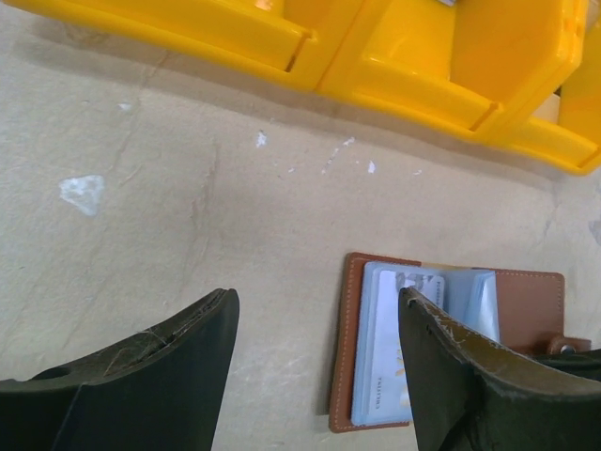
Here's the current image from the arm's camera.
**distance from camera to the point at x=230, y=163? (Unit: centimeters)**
about 20.7 centimeters

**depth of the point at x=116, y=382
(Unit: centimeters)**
about 6.9 centimeters

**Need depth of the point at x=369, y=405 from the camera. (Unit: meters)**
about 0.228 meters

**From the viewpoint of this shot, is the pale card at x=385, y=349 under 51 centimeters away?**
yes

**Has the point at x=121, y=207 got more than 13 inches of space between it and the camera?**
no

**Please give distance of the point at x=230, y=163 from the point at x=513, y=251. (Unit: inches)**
about 9.2 inches

